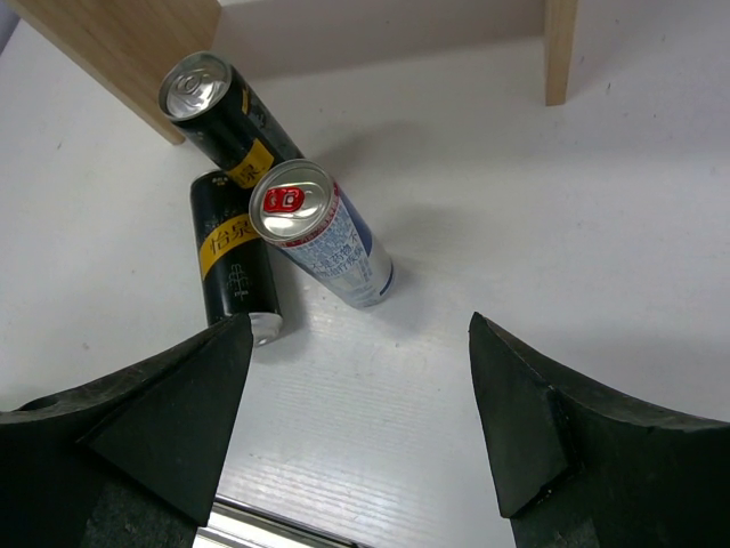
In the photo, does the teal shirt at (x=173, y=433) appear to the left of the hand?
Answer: I don't see the teal shirt anywhere in the frame.
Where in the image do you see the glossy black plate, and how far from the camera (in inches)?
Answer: I can't tell, because I don't see any glossy black plate.
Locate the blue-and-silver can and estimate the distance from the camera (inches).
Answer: (x=331, y=251), 10.3 inches
